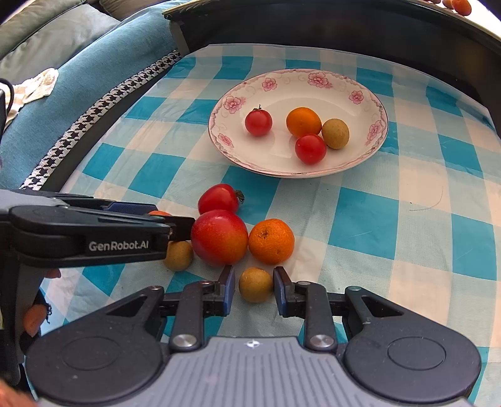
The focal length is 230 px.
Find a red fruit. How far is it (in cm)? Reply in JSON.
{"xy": [219, 236], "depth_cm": 15.6}
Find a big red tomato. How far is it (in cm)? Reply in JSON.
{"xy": [258, 120], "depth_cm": 22.1}
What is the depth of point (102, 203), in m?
0.162
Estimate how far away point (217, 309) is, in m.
0.095
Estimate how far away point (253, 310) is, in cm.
15.9
